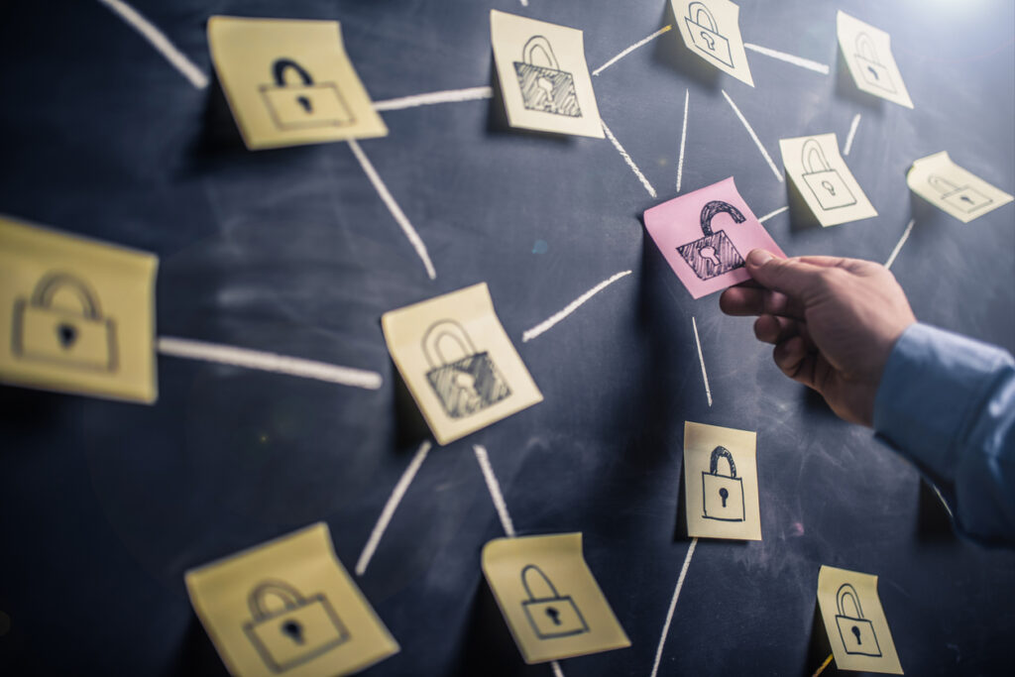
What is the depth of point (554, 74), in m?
0.598
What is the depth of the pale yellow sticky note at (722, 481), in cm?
65.0
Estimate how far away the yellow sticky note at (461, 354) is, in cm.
50.4
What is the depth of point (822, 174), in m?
0.782
